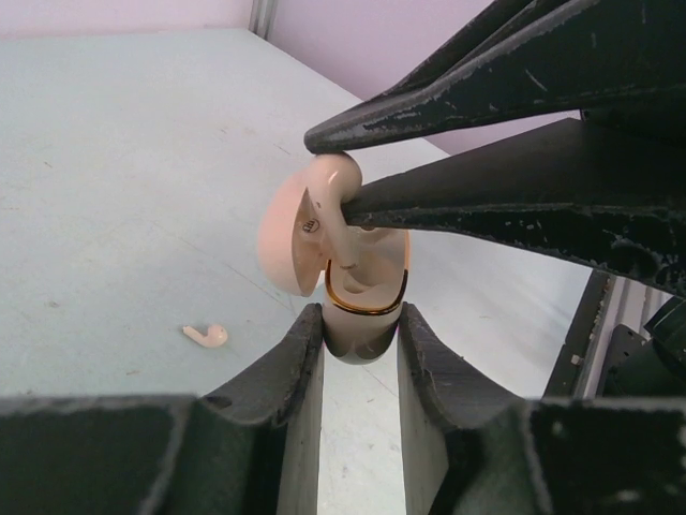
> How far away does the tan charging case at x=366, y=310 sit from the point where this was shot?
4.7 in.
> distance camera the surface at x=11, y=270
13.3 in.
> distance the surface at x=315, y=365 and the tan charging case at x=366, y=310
0.9 in.
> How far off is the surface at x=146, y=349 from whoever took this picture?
12.7 in.
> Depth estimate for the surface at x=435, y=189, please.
4.2 in.
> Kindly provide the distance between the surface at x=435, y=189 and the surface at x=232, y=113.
21.3 in.
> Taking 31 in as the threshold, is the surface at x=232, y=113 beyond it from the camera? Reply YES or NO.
NO.
